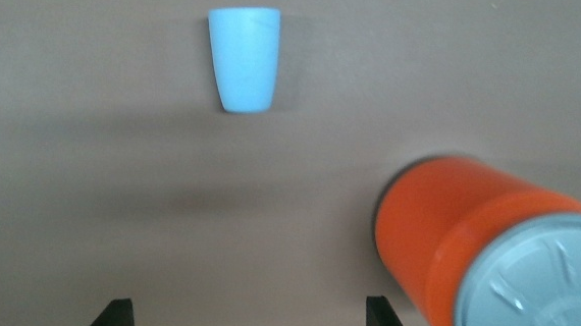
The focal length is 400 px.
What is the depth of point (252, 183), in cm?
49.6
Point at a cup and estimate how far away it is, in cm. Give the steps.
Position in the image: (244, 31)
Edges: (244, 7), (244, 112)
Span in the image = 112 - 7 = 105 px
Real span ~ 10.7 cm
Distance = focal length * real span / span in the image = 400 * 10.7 / 105 = 40.8 cm
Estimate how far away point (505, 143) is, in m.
0.50
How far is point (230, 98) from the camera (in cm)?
42.5
